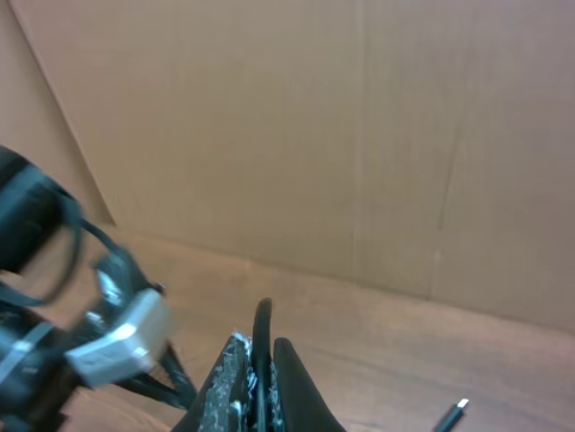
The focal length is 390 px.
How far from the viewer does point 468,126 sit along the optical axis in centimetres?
52.7

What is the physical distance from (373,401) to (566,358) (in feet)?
1.01

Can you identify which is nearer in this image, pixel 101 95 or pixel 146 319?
pixel 146 319

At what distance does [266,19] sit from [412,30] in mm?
200

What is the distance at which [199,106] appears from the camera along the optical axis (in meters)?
0.69

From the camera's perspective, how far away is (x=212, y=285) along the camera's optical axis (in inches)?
33.51

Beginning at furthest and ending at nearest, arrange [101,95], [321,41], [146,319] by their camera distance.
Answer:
[101,95] → [321,41] → [146,319]

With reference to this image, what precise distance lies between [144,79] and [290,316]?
52.4 centimetres

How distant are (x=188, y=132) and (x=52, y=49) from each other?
1.087 ft

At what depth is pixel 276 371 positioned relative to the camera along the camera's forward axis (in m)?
0.07

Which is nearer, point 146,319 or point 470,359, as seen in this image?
point 146,319

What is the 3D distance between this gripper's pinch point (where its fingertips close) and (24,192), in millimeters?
202

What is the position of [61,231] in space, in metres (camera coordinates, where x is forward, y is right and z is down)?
(0.242, -0.145, 0.010)

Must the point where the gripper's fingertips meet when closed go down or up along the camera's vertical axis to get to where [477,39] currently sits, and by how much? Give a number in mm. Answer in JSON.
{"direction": "up", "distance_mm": 241}

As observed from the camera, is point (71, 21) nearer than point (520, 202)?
No

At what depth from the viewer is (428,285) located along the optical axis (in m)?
0.73

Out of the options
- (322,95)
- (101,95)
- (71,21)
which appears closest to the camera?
(322,95)

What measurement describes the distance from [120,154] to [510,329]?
850 mm

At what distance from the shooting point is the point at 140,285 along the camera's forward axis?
22.1cm

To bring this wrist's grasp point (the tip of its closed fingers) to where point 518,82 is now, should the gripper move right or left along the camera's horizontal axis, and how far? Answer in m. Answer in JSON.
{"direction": "right", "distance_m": 0.279}

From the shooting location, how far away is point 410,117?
0.55 meters

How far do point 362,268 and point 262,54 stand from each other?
1.426ft

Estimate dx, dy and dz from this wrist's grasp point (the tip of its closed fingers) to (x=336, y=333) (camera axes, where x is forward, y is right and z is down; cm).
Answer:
(62.0, 9.3, 17.9)

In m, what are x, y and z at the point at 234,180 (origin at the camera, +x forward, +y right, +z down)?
(0.768, -0.107, -0.070)

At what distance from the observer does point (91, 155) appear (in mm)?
913

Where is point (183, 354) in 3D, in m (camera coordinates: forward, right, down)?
(0.721, -0.195, 0.260)

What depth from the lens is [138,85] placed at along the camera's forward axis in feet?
2.35
